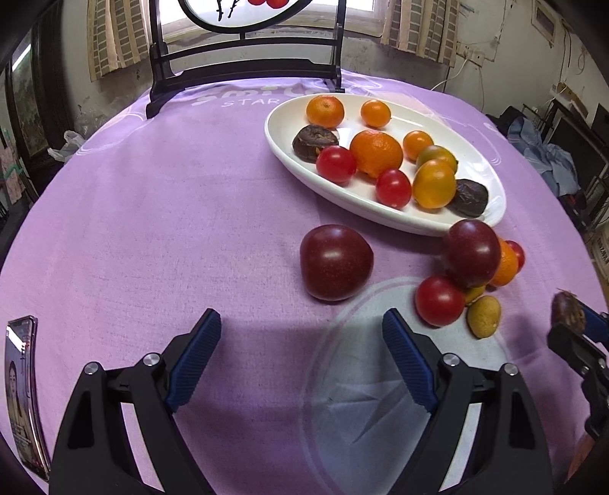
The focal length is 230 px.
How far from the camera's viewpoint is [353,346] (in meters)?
0.118

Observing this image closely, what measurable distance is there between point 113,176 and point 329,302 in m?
0.264

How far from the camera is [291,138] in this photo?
217 millimetres

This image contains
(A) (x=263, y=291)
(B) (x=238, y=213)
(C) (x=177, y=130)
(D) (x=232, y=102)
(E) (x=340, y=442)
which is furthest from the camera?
(D) (x=232, y=102)

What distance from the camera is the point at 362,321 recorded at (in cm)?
12.6

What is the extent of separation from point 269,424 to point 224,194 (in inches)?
6.52

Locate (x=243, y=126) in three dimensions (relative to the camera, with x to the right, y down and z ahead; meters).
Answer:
(-0.070, -0.151, 0.250)

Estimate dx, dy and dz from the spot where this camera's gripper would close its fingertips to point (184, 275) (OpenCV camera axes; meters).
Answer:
(-0.074, -0.019, 0.006)

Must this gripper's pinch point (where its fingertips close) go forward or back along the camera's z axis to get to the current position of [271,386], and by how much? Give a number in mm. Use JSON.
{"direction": "back", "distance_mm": 27}

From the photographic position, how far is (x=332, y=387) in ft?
0.342

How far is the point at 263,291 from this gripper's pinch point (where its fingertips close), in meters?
0.025

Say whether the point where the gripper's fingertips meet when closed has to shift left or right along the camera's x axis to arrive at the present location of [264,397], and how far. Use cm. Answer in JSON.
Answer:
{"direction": "left", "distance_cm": 1.8}

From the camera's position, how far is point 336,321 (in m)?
0.126

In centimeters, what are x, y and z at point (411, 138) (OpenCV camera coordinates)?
(11.3, -11.5, 20.1)

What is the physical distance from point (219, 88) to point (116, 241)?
0.362m

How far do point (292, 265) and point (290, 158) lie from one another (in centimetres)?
7.1

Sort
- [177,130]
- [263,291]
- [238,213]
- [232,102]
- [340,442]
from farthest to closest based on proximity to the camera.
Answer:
1. [232,102]
2. [177,130]
3. [238,213]
4. [263,291]
5. [340,442]

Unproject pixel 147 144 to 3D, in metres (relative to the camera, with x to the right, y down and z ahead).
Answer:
(-0.196, -0.135, 0.230)

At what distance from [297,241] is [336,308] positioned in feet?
0.171

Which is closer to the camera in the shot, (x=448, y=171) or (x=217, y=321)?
(x=217, y=321)

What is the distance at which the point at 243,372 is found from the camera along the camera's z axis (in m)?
0.107

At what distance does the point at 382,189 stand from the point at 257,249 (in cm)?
9.7

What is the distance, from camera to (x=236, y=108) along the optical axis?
280 millimetres

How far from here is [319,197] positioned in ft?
0.591

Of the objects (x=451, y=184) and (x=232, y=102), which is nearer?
(x=451, y=184)

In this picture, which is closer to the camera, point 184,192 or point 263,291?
point 263,291

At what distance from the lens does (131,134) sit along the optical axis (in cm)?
25.2
